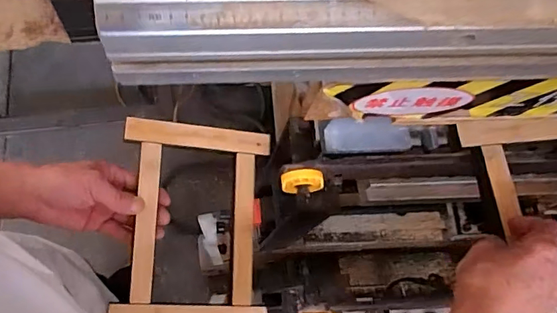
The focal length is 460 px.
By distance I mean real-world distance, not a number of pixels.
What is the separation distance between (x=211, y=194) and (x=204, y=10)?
129.9cm

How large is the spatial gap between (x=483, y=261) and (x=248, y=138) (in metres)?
0.287

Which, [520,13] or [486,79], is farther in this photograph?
[486,79]

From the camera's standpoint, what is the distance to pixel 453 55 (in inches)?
14.27

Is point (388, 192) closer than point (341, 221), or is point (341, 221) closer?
point (388, 192)

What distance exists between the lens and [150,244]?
0.511 meters

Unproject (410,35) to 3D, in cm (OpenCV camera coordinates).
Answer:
(8.7, -8.1, 32.5)

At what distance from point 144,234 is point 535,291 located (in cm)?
38.2

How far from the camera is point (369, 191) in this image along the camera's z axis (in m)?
0.703

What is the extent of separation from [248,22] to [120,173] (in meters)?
0.302

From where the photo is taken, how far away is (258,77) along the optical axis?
0.354 m

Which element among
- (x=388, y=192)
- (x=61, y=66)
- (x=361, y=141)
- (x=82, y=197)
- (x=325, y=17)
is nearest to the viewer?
(x=325, y=17)

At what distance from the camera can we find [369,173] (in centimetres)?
57.5

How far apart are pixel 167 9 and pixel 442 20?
0.572 ft

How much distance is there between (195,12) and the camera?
290 mm

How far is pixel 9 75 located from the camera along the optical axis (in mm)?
1582

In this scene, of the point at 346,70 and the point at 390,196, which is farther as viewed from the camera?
the point at 390,196

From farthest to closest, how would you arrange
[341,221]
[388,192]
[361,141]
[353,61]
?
[341,221] > [388,192] > [361,141] > [353,61]

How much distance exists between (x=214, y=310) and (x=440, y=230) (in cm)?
68.1

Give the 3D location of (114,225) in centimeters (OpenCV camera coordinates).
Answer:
(-19.4, 8.1, 52.0)

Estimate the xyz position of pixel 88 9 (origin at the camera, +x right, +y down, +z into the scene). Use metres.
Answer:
(-0.338, -0.262, 0.781)

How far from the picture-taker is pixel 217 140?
56.0 cm

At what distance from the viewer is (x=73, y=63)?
4.954 ft
